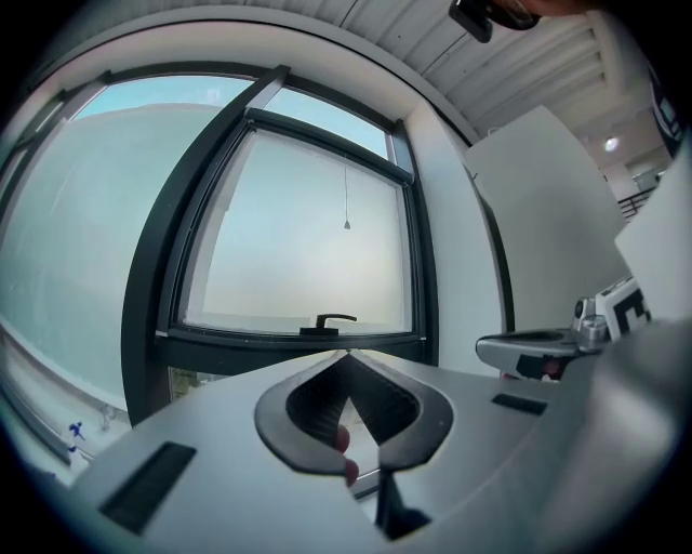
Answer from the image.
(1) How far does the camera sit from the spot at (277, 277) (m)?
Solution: Depth: 0.466 m.
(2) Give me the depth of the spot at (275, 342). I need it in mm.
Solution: 373 mm, roughly.
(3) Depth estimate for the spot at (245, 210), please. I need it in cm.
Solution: The spot at (245, 210) sits about 45.2 cm away.
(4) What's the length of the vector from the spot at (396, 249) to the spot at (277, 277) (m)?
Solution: approx 0.527 m
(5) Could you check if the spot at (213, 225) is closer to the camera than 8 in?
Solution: no
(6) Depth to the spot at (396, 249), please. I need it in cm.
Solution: It's 73.3 cm away.
